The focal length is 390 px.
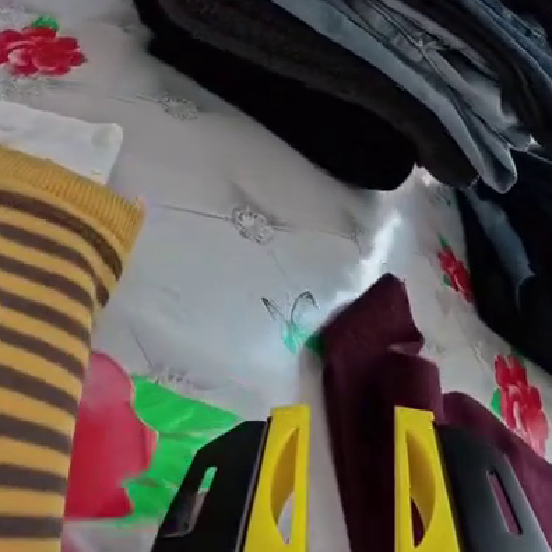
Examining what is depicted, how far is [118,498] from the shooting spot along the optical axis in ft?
0.411

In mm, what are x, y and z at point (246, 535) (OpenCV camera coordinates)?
(-8, 51, 68)

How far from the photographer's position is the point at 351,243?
301mm

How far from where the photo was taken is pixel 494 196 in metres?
0.472

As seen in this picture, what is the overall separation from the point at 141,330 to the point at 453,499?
143 mm

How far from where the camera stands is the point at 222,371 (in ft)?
0.595

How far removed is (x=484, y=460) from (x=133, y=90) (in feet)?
0.942

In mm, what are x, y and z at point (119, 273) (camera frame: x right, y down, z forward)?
(-63, -4, 157)

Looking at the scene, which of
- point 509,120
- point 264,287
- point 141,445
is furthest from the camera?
point 509,120

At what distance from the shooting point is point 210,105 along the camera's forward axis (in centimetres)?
29.2

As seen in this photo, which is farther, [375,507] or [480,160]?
[480,160]

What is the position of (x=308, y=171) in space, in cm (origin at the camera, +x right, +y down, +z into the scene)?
(2.3, -8.4, 31.9)

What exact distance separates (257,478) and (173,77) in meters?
0.293

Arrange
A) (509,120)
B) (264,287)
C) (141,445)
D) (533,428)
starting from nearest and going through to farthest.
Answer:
(141,445) < (264,287) < (509,120) < (533,428)

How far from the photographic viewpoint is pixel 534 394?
14.87 inches

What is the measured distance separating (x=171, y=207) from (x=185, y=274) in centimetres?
4.3

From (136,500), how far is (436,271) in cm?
33.0

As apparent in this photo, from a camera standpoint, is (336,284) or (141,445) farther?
(336,284)

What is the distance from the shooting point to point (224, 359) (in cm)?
18.5

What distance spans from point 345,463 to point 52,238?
0.549ft

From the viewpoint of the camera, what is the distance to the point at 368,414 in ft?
0.673

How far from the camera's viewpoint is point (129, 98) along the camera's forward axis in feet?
0.817

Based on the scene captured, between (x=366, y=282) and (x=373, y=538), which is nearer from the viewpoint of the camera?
(x=373, y=538)
